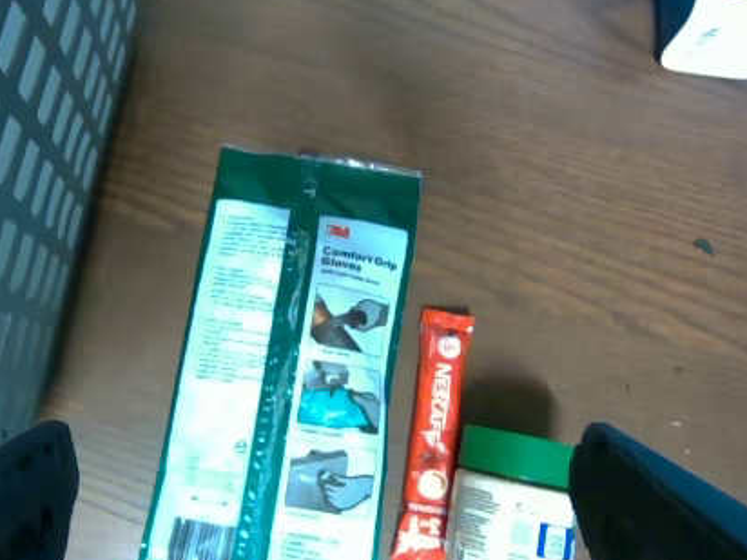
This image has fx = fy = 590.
When handing tools across in bottom-to-top image order, which of the red packet at pixel [446, 328] or the long green glove package passes over last?
the red packet
Trimming the image upward from its lower edge, which of the red packet at pixel [446, 328] or the long green glove package is the first to be trimmed off?
the long green glove package
If the red packet at pixel [446, 328] and the long green glove package were both pushed rightward across the camera's view, which of the long green glove package or the red packet at pixel [446, 328] would be in the lead?
the red packet
Setting something down next to the long green glove package but not between the long green glove package and the red packet at pixel [446, 328], which side of the long green glove package should it go, right or left?
left
